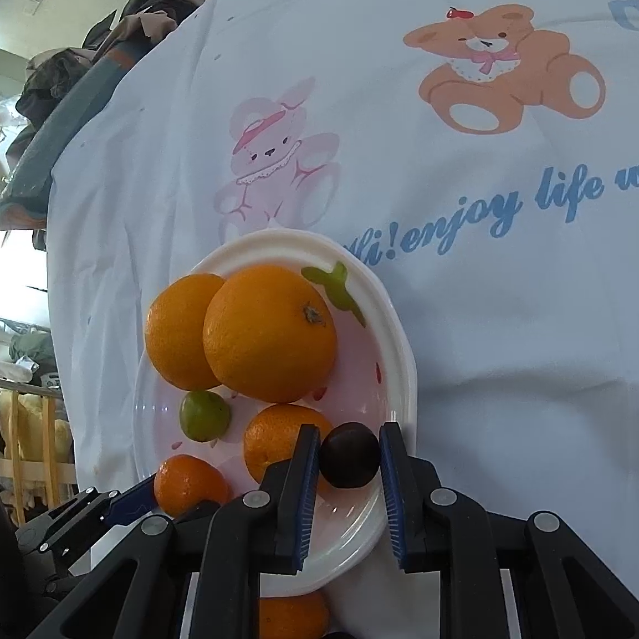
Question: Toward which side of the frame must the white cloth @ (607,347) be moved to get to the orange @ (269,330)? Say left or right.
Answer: left

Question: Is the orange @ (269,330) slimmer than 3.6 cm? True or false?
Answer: false

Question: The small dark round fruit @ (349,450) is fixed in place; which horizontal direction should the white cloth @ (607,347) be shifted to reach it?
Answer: left

